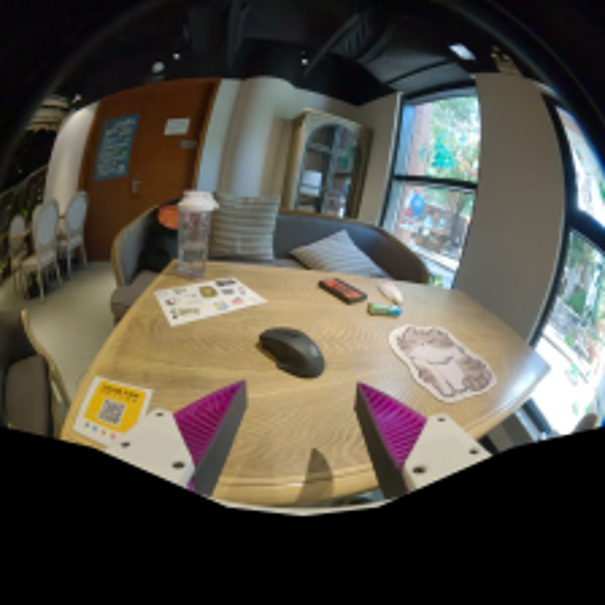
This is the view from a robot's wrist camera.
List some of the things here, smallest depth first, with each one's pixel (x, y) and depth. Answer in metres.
1. black computer mouse: [290, 349]; 0.340 m
2. cat-shaped paper mat: [436, 357]; 0.423 m
3. clear plastic bottle: [195, 209]; 0.478 m
4. white sticker sheet: [217, 295]; 0.512 m
5. striped pillow: [239, 225]; 1.361 m
6. striped pillow: [336, 252]; 1.476 m
7. gray sofa: [293, 228]; 1.530 m
8. wooden display cabinet: [330, 155]; 2.107 m

